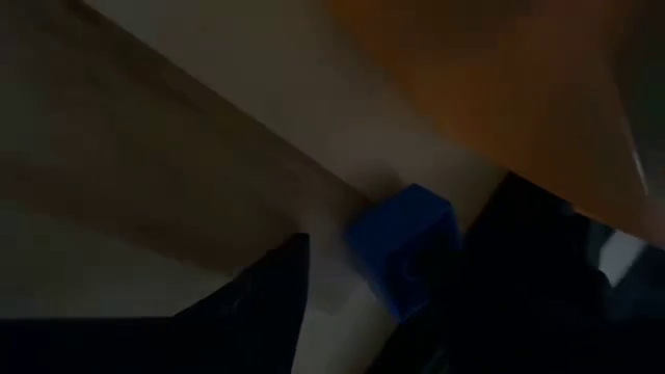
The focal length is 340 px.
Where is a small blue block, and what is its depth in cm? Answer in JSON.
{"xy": [407, 226], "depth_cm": 10.4}
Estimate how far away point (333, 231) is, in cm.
11.1
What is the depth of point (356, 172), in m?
0.107
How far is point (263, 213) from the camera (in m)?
0.098
